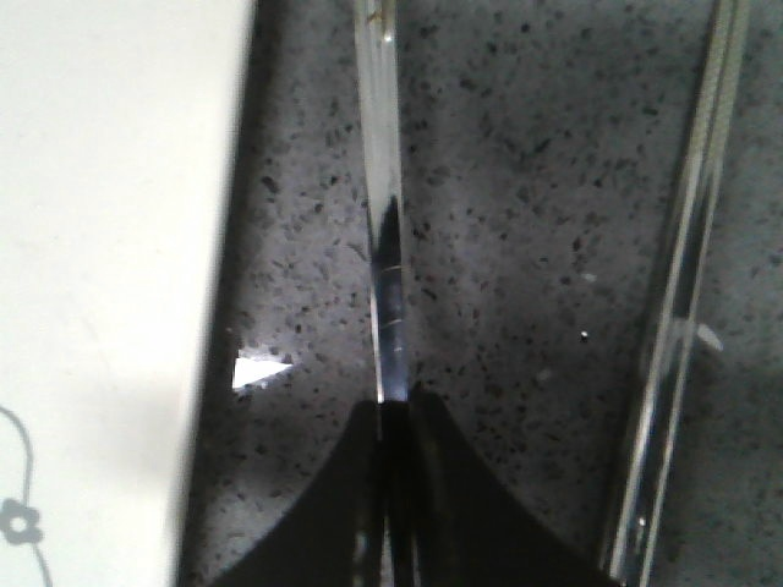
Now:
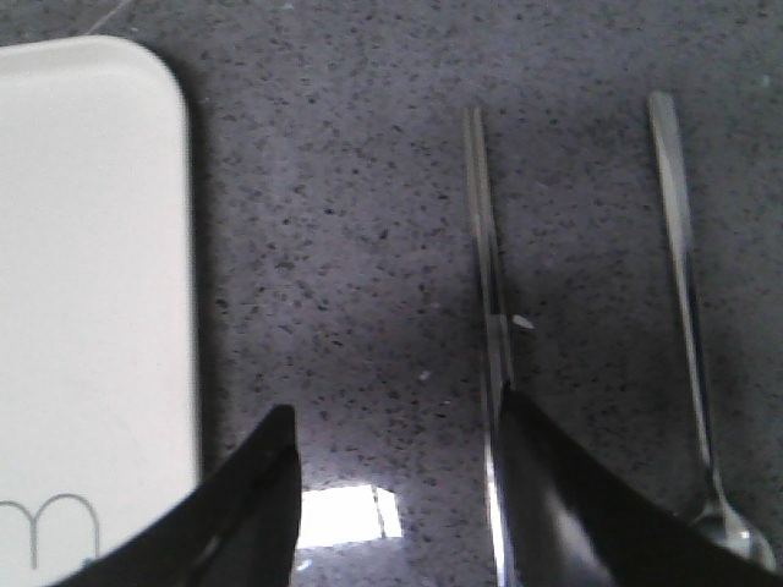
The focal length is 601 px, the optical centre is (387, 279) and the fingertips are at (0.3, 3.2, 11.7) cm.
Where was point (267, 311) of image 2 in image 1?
[335, 215]
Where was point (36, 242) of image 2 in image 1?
out of view
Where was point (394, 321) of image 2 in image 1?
[522, 283]
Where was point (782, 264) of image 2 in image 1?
out of view
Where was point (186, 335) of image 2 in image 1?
[211, 224]
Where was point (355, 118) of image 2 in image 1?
out of view
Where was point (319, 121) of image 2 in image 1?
out of view
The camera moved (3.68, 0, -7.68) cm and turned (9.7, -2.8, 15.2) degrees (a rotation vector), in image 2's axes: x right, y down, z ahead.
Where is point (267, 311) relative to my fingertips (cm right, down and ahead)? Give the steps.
In image 1: (335, 215)
Lens distortion: small
With the camera's turn undone = (335, 215) rotated by (-9.7, 2.8, -15.2) degrees = (363, 328)
Parallax in x = 363 - 267 = 96 px
Pixels from centre = 363 - 387 = -24 px
Depth = (focal length * move right - pixels from centre * move ahead) / parallax = (601 * 3.68 - (-24) * (-7.68)) / 96 = (2211.68 - 184.32) / 96 = 2027.36 / 96 = 21.1 cm
Right of the camera = (x - centre x) * depth / focal length = (267 - 387) * 21.1 / 601 = -4.2 cm
Down from the camera = (y - centre y) * depth / focal length = (311 - 279) * 21.1 / 601 = 1.1 cm
From the fingertips = (right, down, depth) - fingertips = (-4.2, 1.1, 21.1) - (0.3, 3.2, 11.7) = (-4.5, -2.1, 9.4) cm
Would the fingertips close on that exact spot? no
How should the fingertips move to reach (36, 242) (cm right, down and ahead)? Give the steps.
In image 1: out of view, so can't triangulate
Depth: about 21.9 cm
Right of the camera = (x - centre x) * depth / focal length = (36 - 387) * 21.9 / 601 = -12.8 cm
Down from the camera = (y - centre y) * depth / focal length = (242 - 279) * 21.9 / 601 = -1.3 cm
From the fingertips = (right, down, depth) - fingertips = (-12.8, -1.3, 21.9) - (0.3, 3.2, 11.7) = (-13.1, -4.5, 10.2) cm
Would the fingertips close on that exact spot? no
